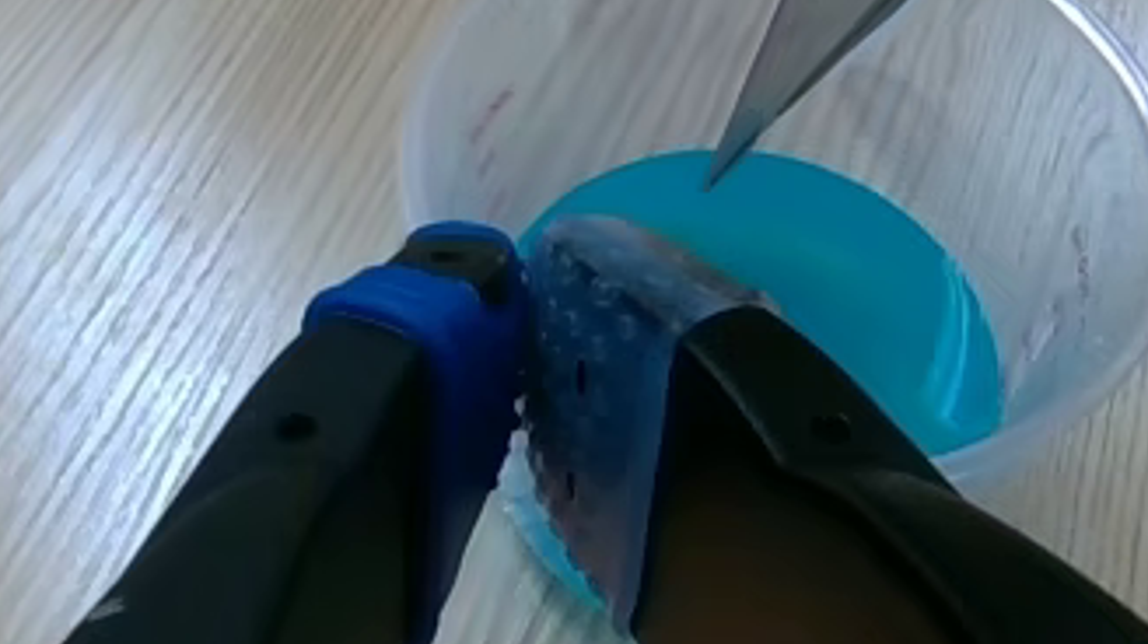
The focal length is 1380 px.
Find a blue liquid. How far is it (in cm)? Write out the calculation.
Pixel: (859, 278)
Opposite edges: (613, 171), (997, 373)
Span in the image = sqrt((997 - 613)**2 + (373 - 171)**2) = 434 px
Real span ~ 6.8 cm
Depth = focal length * real span / span in the image = 1380 * 6.8 / 434 = 21.6 cm
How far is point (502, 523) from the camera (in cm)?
23.5
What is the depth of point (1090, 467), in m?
0.231
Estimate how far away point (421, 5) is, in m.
0.304
